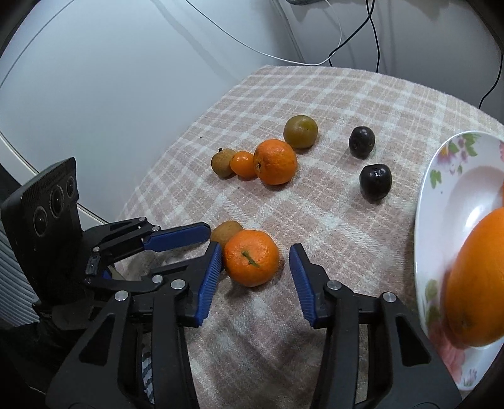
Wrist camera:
The physical width of the tangerine located at (251, 253) comes out to 3.4 centimeters.
